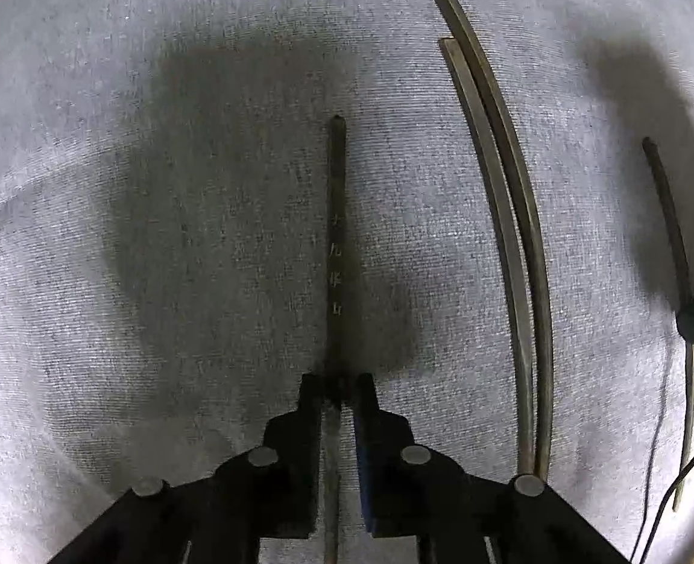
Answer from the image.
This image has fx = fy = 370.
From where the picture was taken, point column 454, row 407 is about 12.8 cm away.
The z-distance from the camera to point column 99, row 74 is 11.3 cm.
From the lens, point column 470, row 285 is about 12.6 cm away.
